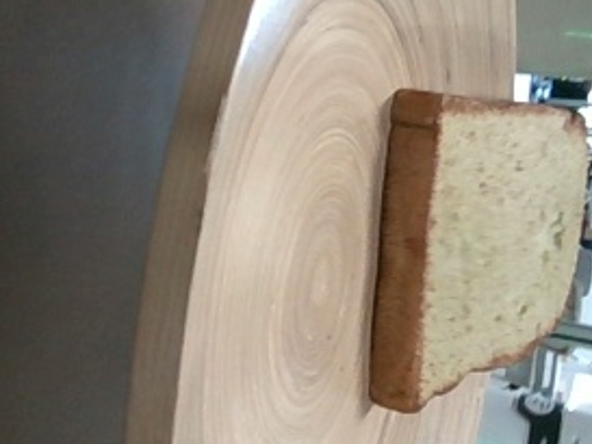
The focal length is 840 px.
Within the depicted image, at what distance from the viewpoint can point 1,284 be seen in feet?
0.824

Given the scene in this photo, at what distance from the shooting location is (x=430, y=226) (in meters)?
0.277

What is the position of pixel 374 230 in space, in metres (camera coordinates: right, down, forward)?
(0.025, 0.003, 0.276)

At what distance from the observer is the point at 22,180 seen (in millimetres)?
254

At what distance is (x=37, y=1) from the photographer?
250mm

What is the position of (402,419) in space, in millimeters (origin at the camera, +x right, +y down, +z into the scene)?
(38, 71, 311)

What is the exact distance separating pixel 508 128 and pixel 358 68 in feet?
0.278

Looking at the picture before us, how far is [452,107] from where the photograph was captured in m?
0.274

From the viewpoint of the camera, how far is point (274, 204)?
0.695 feet

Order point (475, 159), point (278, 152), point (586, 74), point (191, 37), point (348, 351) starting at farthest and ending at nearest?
point (586, 74)
point (191, 37)
point (475, 159)
point (348, 351)
point (278, 152)

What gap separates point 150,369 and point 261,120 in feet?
0.291

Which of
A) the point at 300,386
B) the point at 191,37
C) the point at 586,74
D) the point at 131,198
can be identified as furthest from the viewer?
the point at 586,74

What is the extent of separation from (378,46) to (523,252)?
0.119 meters

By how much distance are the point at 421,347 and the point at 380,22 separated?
0.107 meters

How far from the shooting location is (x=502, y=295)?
1.052 feet

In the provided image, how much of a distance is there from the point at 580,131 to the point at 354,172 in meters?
0.133

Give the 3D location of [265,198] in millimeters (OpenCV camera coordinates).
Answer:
(-8, -6, 206)

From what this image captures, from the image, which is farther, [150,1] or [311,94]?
[150,1]

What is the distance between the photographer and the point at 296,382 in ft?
0.771

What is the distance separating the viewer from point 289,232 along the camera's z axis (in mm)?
222

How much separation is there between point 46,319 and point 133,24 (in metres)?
0.111

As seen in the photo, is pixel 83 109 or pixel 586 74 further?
pixel 586 74

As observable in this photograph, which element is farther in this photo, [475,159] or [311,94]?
[475,159]
